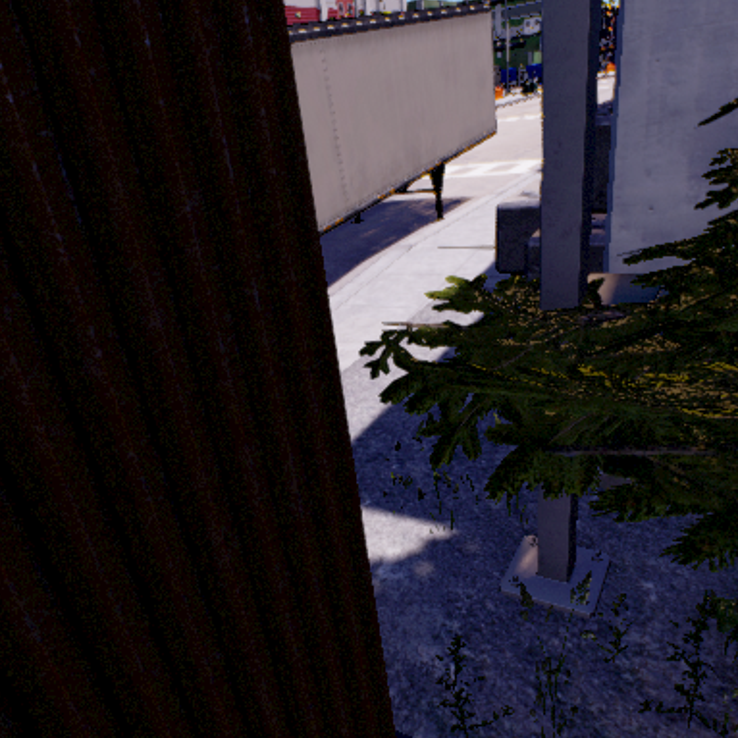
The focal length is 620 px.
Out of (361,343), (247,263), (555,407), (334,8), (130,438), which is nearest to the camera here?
(555,407)

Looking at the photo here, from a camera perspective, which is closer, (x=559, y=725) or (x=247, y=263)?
(x=247, y=263)

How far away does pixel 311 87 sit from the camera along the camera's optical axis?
31.0 ft

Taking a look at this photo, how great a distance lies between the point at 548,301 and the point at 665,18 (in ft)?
9.39

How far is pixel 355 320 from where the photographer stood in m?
8.69

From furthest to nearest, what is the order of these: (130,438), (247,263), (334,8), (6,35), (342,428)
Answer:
(334,8) > (342,428) > (247,263) > (130,438) > (6,35)

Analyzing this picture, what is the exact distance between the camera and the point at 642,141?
483cm

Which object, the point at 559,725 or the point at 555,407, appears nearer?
the point at 555,407

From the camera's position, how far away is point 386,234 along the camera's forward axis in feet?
45.8

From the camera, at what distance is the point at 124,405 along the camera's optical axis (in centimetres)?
128

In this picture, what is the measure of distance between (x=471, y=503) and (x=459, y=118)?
11972mm

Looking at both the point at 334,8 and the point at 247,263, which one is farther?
the point at 334,8

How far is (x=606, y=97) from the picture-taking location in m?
51.7

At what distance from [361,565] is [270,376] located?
0.96 m

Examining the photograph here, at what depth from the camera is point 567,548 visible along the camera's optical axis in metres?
3.38

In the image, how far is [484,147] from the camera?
28.4 meters

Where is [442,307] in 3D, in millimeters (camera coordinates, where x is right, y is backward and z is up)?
(351, -3056, 286)

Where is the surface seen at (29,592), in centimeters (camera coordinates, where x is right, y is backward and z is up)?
(-65, -112, -43)

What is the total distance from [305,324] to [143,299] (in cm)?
60

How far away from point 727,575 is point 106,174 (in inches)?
147

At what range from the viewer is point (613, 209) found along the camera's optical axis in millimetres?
5094

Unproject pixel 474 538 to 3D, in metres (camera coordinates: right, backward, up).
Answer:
(0.69, -3.99, -1.13)

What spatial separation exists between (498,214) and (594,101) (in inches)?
245
